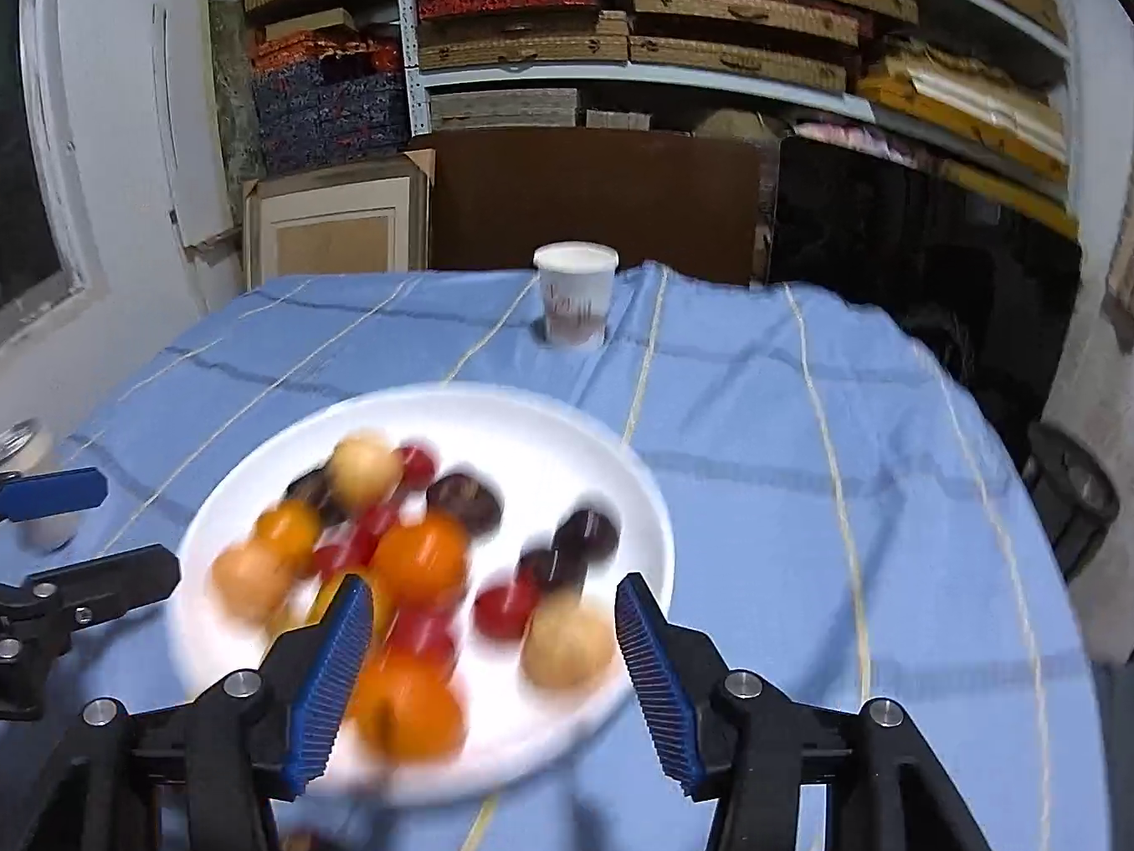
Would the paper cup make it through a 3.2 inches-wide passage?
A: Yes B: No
A

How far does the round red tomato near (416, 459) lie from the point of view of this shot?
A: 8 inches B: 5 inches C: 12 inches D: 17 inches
C

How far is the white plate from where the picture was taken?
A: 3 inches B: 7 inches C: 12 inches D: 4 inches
C

